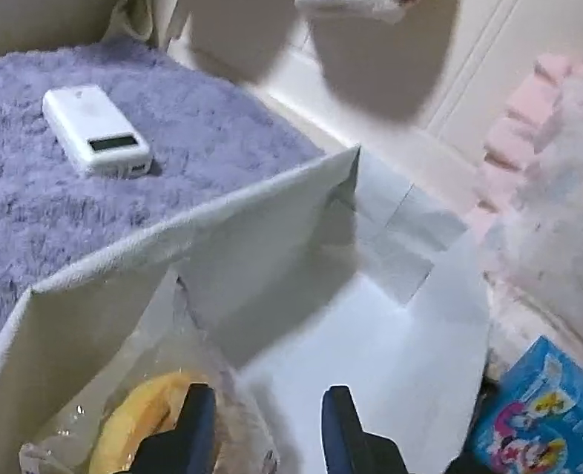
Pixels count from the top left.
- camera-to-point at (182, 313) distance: 7.5 inches
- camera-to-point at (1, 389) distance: 4.7 inches
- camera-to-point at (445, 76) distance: 17.9 inches
